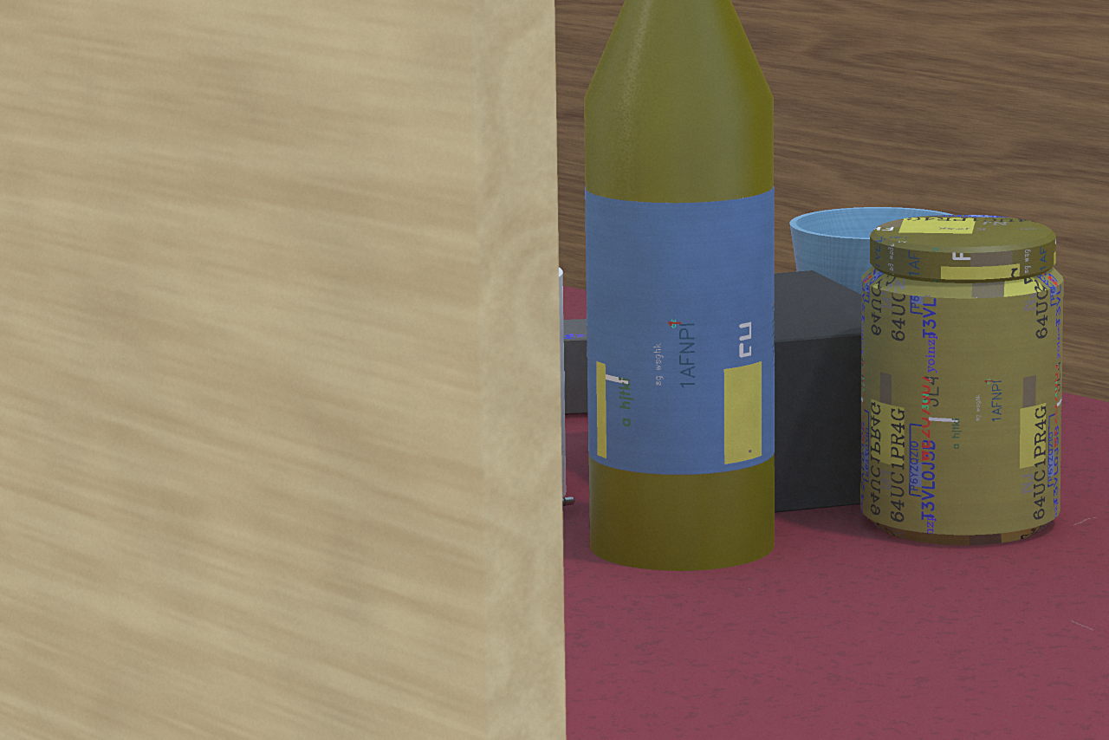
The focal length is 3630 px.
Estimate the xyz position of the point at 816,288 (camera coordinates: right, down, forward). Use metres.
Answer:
(0.118, -0.036, 1.632)

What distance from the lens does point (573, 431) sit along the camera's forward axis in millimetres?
1693

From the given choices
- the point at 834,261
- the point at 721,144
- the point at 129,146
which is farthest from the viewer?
the point at 834,261

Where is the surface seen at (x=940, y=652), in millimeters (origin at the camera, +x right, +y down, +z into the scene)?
(143, 105, 1348)

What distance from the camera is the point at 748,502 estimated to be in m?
1.464

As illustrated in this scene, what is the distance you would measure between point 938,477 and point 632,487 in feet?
0.418

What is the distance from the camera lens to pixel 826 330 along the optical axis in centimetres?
154.5

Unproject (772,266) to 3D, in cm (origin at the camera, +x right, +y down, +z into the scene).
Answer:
(8.8, -4.2, 146.1)

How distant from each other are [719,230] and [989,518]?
0.169m

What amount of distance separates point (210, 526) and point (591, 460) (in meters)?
0.727

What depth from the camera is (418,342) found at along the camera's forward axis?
2.277 ft

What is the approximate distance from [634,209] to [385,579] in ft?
2.390

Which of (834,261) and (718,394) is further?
(834,261)

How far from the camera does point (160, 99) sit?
29.41 inches

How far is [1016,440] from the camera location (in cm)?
147.9

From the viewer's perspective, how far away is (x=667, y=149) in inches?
55.98

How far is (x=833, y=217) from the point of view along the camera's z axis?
5.755 feet

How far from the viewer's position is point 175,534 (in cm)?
76.8

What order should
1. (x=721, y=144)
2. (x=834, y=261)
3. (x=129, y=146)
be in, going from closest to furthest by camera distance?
(x=129, y=146) < (x=721, y=144) < (x=834, y=261)

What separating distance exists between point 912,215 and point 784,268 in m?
0.376

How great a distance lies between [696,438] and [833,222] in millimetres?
332

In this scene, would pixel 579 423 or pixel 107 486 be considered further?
pixel 579 423

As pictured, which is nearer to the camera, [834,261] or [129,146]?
[129,146]
